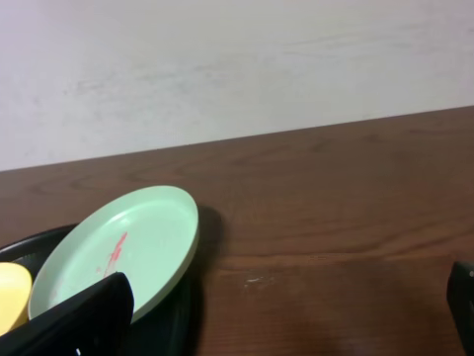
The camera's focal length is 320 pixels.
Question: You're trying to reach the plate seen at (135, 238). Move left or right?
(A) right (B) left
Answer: B

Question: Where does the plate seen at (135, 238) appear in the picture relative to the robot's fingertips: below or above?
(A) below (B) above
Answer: B

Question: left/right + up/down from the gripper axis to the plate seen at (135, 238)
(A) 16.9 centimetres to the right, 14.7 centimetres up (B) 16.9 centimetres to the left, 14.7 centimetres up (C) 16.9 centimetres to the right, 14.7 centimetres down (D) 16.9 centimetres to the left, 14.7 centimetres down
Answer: D

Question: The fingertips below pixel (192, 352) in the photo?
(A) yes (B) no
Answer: B

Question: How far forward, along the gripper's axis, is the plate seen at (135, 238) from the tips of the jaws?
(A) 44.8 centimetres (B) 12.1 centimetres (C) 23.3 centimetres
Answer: C

